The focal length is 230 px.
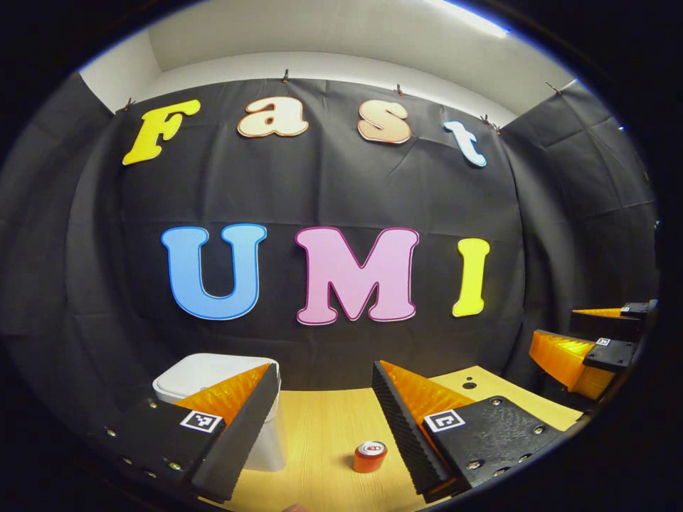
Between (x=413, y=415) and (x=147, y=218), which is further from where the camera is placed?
(x=147, y=218)

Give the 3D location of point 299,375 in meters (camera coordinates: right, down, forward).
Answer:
(-0.131, 0.446, 0.640)

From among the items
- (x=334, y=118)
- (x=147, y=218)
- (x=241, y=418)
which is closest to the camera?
(x=241, y=418)

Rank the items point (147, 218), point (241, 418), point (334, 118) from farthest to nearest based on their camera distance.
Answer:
1. point (334, 118)
2. point (147, 218)
3. point (241, 418)

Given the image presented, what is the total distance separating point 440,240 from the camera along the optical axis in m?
0.686

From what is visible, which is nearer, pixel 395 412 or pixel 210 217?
pixel 395 412

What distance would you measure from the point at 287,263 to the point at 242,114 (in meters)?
0.628

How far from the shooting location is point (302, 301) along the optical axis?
63.7 centimetres

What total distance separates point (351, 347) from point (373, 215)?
0.465m

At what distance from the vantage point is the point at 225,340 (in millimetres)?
602

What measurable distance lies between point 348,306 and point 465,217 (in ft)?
1.709

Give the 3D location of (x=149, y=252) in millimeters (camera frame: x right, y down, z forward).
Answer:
(-610, -19, 538)

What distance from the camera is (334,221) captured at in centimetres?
64.9

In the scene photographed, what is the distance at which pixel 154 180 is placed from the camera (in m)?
0.535

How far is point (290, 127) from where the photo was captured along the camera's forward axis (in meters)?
0.634

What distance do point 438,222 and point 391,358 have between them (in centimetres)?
52.9

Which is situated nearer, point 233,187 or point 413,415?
point 413,415

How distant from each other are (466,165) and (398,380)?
2.914 feet

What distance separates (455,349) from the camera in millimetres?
701

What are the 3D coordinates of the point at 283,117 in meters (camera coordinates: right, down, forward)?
(-0.187, -0.545, 0.631)

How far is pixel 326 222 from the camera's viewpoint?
0.646m

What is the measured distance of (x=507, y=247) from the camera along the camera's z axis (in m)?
0.721

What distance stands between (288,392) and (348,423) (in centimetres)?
26.4
